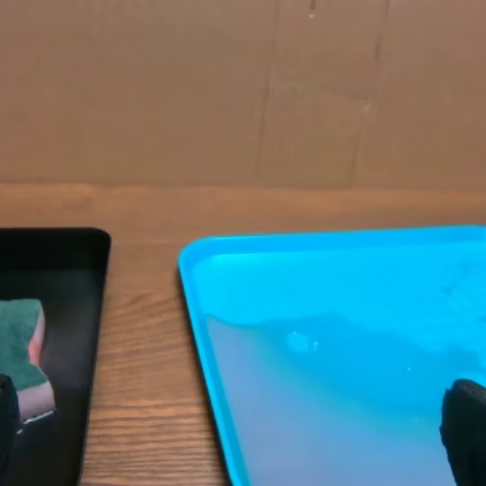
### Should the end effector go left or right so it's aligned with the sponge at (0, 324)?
Should be left.

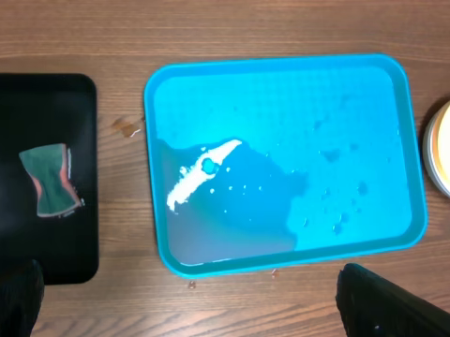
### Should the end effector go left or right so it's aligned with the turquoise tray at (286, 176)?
Should be right.

